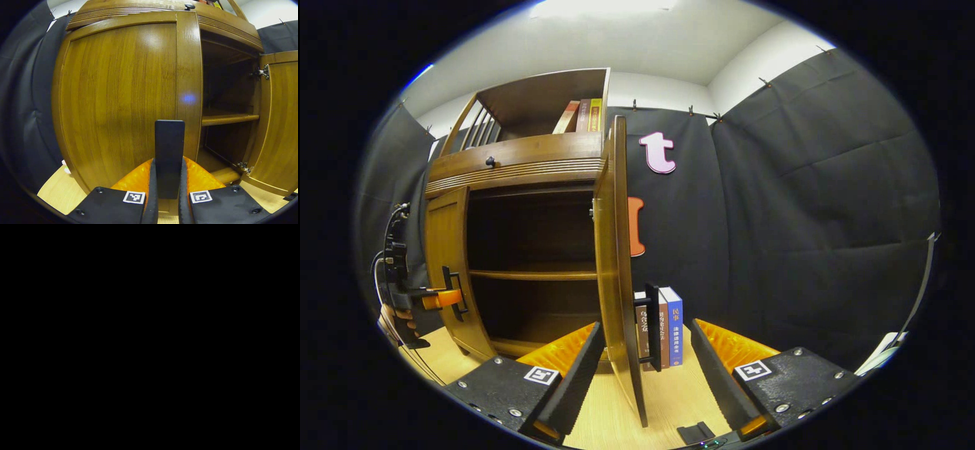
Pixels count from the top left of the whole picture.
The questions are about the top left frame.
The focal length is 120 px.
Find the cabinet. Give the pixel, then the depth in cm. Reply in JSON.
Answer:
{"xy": [227, 80], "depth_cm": 41.8}

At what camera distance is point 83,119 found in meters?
0.169

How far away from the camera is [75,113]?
0.168 metres

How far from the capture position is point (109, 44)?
0.147 meters

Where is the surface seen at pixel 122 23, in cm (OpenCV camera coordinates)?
(-4.7, -15.1, 13.6)

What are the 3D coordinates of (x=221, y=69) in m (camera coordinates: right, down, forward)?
(0.325, -0.219, 0.441)

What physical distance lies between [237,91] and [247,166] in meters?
0.331

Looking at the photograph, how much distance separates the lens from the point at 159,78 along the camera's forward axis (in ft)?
0.501

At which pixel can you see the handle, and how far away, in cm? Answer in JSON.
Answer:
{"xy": [169, 148], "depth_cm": 11.1}

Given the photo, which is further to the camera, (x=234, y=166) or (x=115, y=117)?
(x=234, y=166)

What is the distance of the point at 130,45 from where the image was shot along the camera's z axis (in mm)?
147

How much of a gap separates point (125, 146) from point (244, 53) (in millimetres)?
401

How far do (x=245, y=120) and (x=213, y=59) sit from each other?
0.292 m

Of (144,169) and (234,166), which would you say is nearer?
(144,169)

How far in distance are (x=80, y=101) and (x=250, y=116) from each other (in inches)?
16.32

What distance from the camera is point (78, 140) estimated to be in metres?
0.176

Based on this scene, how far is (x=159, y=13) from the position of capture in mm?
128

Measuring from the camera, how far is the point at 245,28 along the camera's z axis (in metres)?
0.192

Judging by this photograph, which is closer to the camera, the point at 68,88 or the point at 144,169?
the point at 144,169
